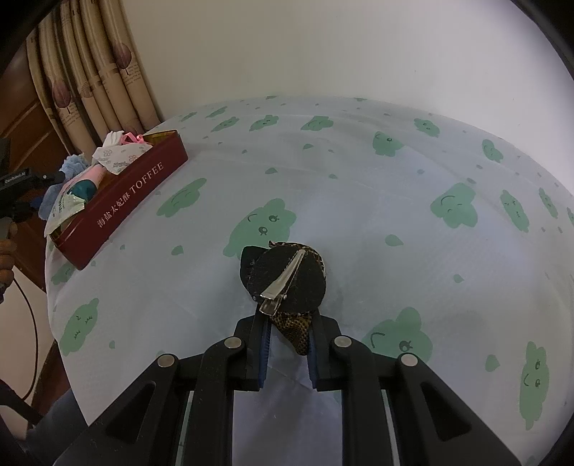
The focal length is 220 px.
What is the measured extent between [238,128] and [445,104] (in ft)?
1.285

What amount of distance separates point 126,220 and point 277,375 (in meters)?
0.247

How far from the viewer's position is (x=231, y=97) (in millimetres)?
520

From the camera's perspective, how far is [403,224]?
155mm

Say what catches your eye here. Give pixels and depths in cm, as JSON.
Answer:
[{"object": "black hair clip", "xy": [287, 280], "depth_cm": 10.5}, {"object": "green-patterned tablecloth", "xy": [395, 215], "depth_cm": 16.2}, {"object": "red toffee tin", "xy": [136, 194], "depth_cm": 23.3}]

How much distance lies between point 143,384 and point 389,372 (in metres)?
0.086

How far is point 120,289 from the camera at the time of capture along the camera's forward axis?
0.504 feet

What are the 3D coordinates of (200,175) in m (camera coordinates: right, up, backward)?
(-0.106, 0.084, -0.252)

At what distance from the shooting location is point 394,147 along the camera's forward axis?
229 mm

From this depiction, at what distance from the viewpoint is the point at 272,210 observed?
18.6 cm

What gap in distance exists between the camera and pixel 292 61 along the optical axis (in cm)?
36.4

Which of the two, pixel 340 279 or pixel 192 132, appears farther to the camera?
pixel 192 132

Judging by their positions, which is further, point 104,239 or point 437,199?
point 104,239

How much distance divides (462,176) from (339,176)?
0.154 m

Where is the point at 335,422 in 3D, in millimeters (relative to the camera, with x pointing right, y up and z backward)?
(25, -89, -81)

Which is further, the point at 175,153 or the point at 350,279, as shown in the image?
the point at 175,153

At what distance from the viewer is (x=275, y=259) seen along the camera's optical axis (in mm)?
113

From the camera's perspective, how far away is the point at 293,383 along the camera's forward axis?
3.89 inches
